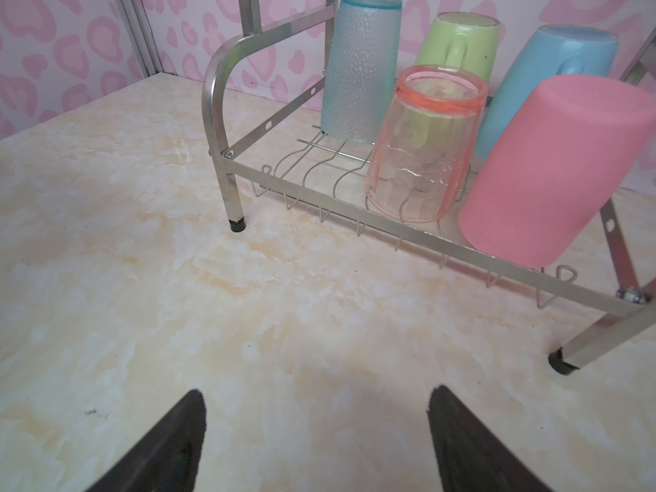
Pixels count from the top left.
Q: In a mirror-image copy of this photo, is the orange-pink tumbler at x=570, y=144 to the left or right of the pale blue tumbler at x=365, y=43?
A: Left.
Q: In this frame rotated by 180 degrees, is the pale blue tumbler at x=365, y=43 to the left or right of the orange-pink tumbler at x=570, y=144?
A: Right.
Q: In a selfie-style mirrored version of this photo, is the dish rack at x=638, y=306 on the right side?
A: No.
Q: If you stood beside the camera facing the same way as the lens, which side is the dish rack at x=638, y=306 on, left or right?
A: Right.
Q: Swiping the blue mug at x=561, y=50 toward the gripper: right or left, from the camera's view?
A: Left.
